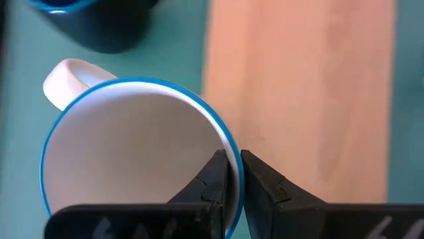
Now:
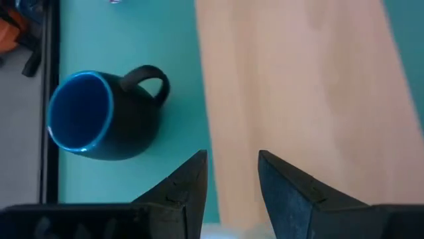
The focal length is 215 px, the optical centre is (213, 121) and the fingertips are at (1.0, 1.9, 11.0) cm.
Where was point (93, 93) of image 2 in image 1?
out of view
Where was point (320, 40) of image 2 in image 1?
out of view
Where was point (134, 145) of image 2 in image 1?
[120, 38]
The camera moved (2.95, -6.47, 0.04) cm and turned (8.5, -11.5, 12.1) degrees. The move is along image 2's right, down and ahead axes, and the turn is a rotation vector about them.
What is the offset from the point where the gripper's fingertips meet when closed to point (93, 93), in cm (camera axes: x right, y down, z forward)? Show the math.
Same point in image 1: out of view, so can't triangulate
Depth ≈ 24.4 cm
Right of the camera ≈ -13.8 cm
Down from the camera ≈ -3.2 cm
From the fingertips = (right, down, depth) - fingertips = (-13.8, -3.2, 24.4) - (1.0, 1.9, 11.0) = (-14.8, -5.1, 13.4) cm
Between the fingers? no
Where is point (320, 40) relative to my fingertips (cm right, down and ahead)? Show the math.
Same point in image 1: out of view, so can't triangulate
Depth ≈ 21.9 cm
Right of the camera ≈ 11.0 cm
Down from the camera ≈ -8.4 cm
From the fingertips = (right, down, depth) - fingertips = (11.0, -8.4, 21.9) - (1.0, 1.9, 11.0) = (10.0, -10.3, 10.9) cm
Between the fingers? no
